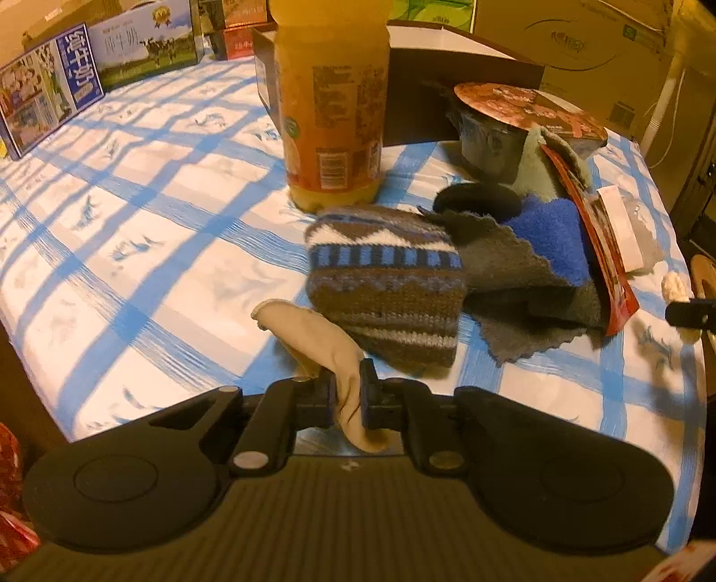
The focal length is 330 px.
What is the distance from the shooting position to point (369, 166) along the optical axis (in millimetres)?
261

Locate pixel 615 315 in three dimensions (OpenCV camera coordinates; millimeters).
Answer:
(193, 23, 184)

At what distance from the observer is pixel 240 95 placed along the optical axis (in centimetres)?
46.1

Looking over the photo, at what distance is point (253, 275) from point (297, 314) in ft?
0.328

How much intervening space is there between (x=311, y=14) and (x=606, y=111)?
0.661 meters

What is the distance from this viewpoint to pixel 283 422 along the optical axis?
75mm

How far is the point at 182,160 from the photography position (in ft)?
1.100

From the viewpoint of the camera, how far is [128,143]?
0.375 metres

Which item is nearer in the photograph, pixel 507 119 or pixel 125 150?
pixel 507 119

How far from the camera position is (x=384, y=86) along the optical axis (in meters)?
0.219

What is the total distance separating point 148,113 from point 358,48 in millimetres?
458

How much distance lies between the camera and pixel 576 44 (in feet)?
1.315

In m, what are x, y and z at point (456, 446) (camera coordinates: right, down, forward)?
(0.023, 0.035, 0.064)

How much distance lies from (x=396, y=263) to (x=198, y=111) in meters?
0.438

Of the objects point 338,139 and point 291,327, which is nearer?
point 291,327

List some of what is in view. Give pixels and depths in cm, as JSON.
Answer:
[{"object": "blue fuzzy sock", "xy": [554, 237], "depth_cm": 17.9}, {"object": "orange juice bottle", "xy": [333, 103], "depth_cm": 20.6}, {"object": "beige cloth", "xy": [313, 334], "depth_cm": 14.5}, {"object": "patterned knit sock", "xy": [384, 287], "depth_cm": 18.3}, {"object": "grey cloth", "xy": [514, 278], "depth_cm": 17.8}]

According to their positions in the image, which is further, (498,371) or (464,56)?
(464,56)

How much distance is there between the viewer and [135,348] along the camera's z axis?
195 millimetres
